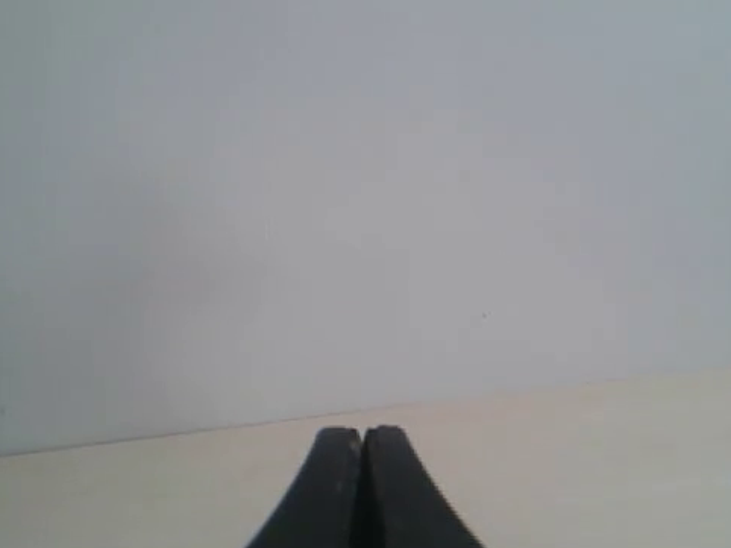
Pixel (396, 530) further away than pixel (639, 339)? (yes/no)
no

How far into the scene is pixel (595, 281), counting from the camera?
64.5 cm

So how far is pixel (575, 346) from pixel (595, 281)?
6.4 cm

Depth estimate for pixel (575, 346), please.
66.9 cm

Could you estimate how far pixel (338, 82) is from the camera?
58.8 cm

